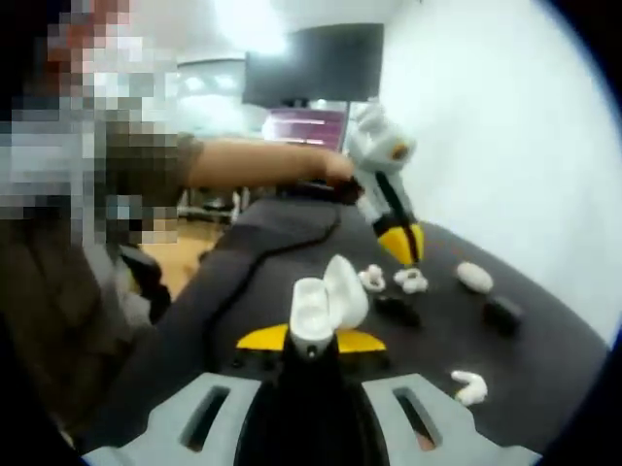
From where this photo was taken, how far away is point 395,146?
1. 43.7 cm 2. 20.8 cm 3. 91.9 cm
2
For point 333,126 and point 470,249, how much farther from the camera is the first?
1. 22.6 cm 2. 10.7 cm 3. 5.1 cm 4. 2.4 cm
1
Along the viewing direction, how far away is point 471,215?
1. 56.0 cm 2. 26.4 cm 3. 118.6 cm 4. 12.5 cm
1
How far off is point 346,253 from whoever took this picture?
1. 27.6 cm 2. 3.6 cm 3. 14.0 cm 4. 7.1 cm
1
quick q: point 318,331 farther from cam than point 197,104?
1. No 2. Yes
1
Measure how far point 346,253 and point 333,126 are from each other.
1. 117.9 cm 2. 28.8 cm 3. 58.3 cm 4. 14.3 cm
3
